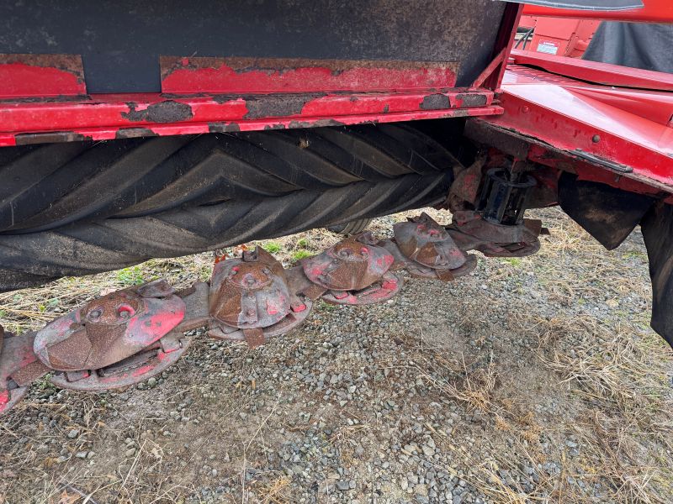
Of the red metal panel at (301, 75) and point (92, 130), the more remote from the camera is the red metal panel at (301, 75).
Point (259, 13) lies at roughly 1.61 metres from the camera.
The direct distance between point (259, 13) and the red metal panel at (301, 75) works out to 0.20 metres.
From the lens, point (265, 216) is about 2.15 metres away.
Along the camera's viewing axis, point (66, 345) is 1.92 metres out.
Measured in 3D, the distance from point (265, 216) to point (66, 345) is 0.74 metres.
